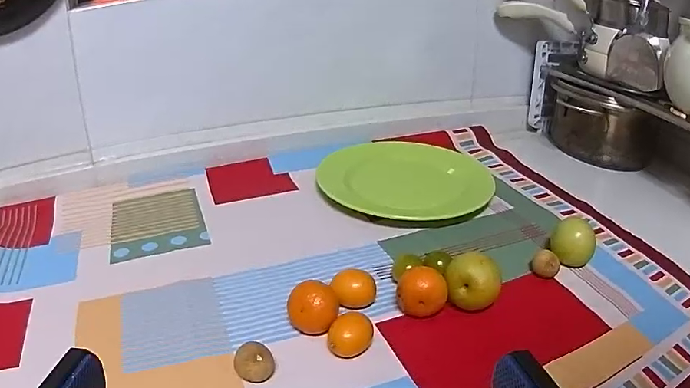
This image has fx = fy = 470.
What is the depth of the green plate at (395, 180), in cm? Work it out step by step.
Real size ≈ 21.8 cm
Edges: (316, 173), (494, 188)
Size in pixels = √((494 − 316)² + (188 − 173)²) = 179 px
Depth = focal length × real size / size in pixels = 470 × 21.8 / 179 = 57.2 cm
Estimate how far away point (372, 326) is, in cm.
33.7
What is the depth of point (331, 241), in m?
0.48
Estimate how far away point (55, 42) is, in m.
0.50
